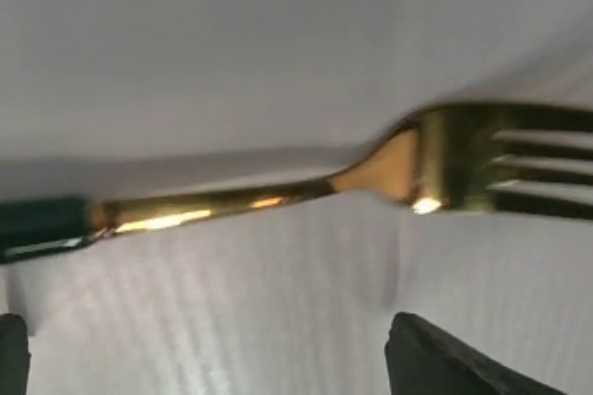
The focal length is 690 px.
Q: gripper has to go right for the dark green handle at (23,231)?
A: no
